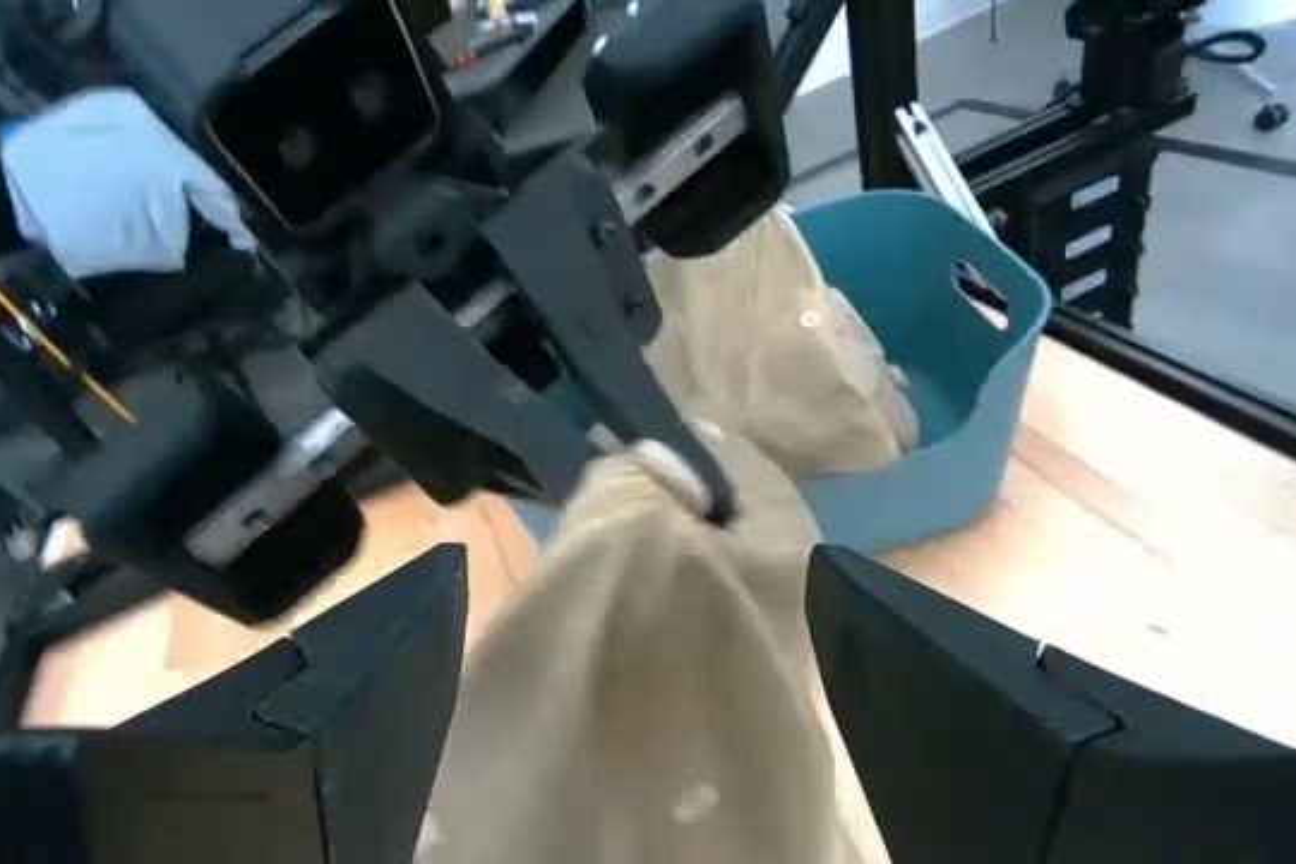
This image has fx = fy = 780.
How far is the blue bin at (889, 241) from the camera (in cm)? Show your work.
Physical size ≈ 19.0 cm
Edge pixels: (921, 194), (927, 537)
Apparent size = √((927 − 921)² + (537 − 194)²) = 343 px
Depth = focal length × physical size ÷ apparent size = 780 × 19.0 ÷ 343 = 43.2 cm
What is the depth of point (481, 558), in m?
0.505
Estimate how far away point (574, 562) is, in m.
0.126
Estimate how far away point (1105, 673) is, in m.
0.068
